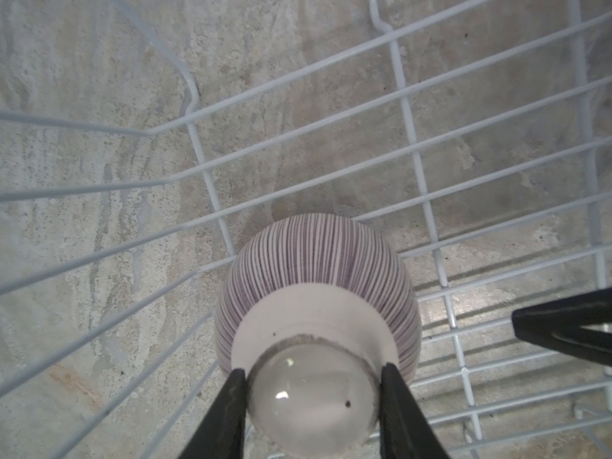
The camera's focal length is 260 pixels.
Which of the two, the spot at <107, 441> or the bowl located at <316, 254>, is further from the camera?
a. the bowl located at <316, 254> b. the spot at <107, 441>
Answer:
b.
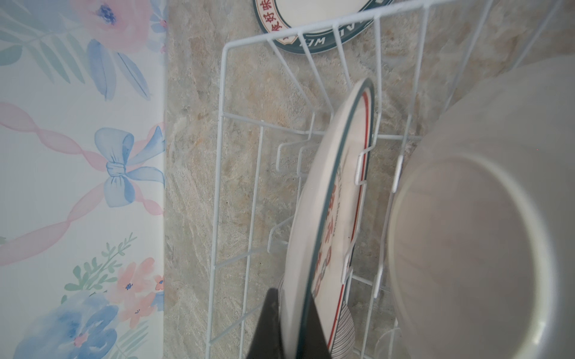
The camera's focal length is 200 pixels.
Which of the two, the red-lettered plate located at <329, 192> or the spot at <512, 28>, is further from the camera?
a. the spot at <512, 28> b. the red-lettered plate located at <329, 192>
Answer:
a.
